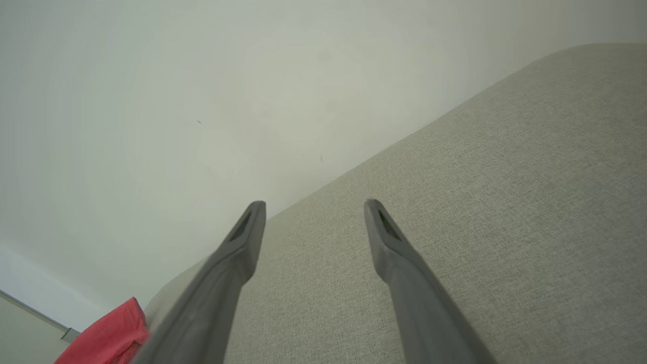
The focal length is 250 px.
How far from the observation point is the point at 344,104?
1.841 feet

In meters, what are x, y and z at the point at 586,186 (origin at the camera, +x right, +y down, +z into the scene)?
(0.203, -0.011, 0.183)

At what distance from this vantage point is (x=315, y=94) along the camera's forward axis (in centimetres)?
55.1

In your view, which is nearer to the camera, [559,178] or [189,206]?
[559,178]

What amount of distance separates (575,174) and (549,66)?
0.251 m

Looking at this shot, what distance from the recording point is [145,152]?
0.640 metres

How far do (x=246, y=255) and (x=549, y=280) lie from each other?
19.3cm

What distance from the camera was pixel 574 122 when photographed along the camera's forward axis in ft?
0.764

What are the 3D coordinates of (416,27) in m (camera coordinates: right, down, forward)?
(0.180, -0.343, 0.479)

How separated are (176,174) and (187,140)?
11.1 centimetres

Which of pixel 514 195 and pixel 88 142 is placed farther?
pixel 88 142

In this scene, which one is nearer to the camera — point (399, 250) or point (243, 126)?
point (399, 250)

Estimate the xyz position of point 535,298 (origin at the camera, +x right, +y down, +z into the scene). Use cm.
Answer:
(13.8, 6.3, 15.7)

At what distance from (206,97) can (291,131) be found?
20.8cm

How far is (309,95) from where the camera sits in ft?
1.818

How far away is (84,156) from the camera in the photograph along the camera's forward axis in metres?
0.656

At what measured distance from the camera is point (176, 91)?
560 millimetres

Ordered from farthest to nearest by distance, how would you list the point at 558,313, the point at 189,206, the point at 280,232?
1. the point at 189,206
2. the point at 280,232
3. the point at 558,313

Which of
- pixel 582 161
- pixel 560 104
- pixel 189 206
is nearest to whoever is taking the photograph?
pixel 582 161

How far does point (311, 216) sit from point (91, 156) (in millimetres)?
684

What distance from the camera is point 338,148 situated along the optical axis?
615mm

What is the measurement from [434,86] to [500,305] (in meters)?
0.501

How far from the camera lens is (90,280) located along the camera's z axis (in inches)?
36.34
